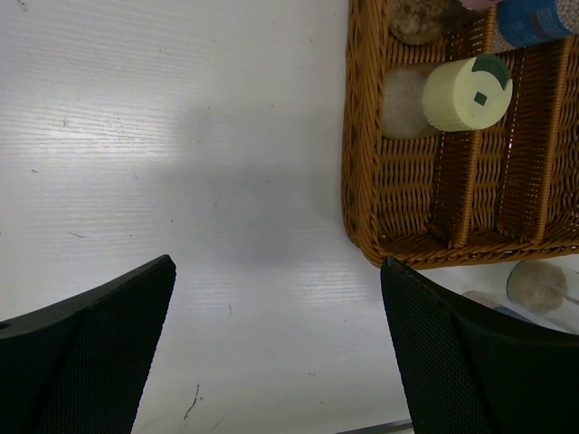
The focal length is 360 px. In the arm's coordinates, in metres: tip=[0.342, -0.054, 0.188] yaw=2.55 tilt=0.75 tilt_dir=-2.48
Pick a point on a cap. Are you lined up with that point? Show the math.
Cap: pixel (467, 94)
Where the gripper would land if lowered vertically: (228, 204)
Gap right in the picture ≈ 0.139 m
Gap up in the picture ≈ 0.083 m
Picture right, in the arm's axes = (cos(yaw), sin(yaw)) = (cos(2.55), sin(2.55)) = (-0.830, 0.558)
Picture up, in the arm's axes = (-sin(yaw), cos(yaw)) = (-0.558, -0.830)
Move = gap right × picture right + gap up × picture up = 0.139 × (-0.830, 0.558) + 0.083 × (-0.558, -0.830) = (-0.162, 0.009) m
Goal = tip + move = (0.342, -0.054) + (-0.162, 0.009) = (0.180, -0.045) m
Length of the move = √((-0.162)² + 0.009²) = 0.162 m
Lined up (within 0.02 m)? 0.162 ≥ 0.02, so no
